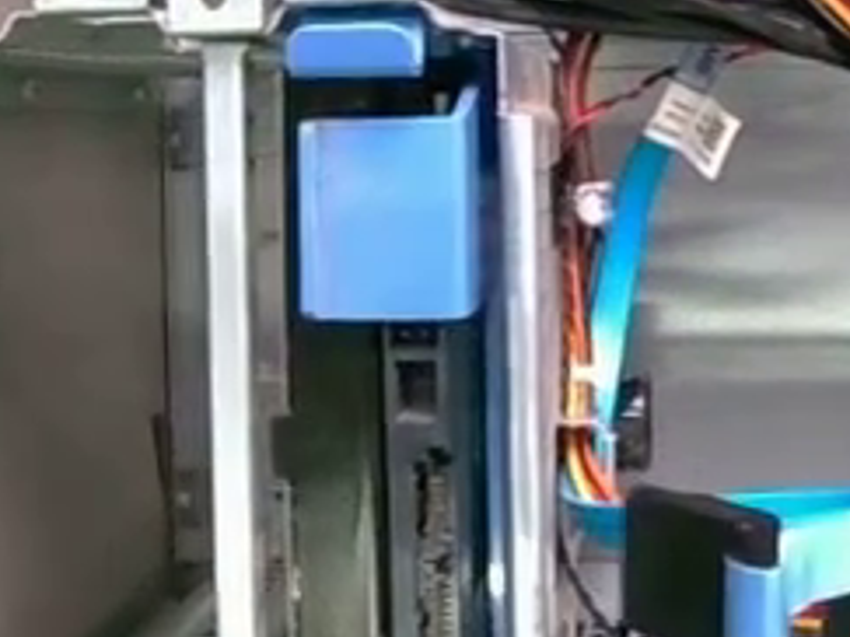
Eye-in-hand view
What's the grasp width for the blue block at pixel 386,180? 0.9 in
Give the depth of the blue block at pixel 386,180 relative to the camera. 7.0 in
